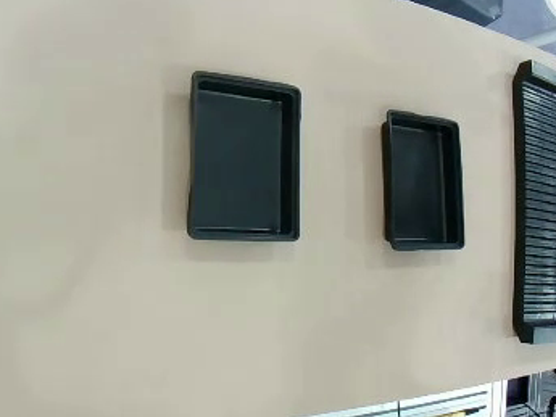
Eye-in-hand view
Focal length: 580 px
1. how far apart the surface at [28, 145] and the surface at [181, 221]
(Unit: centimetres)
roughly 19.1 centimetres
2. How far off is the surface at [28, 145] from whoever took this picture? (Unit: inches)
22.5 inches or so.
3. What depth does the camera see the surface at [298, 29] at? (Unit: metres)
Close to 0.747 metres.
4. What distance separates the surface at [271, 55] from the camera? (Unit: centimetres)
Looks like 72.3 centimetres.
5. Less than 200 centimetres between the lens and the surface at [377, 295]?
Yes
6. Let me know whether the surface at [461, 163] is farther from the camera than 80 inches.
No
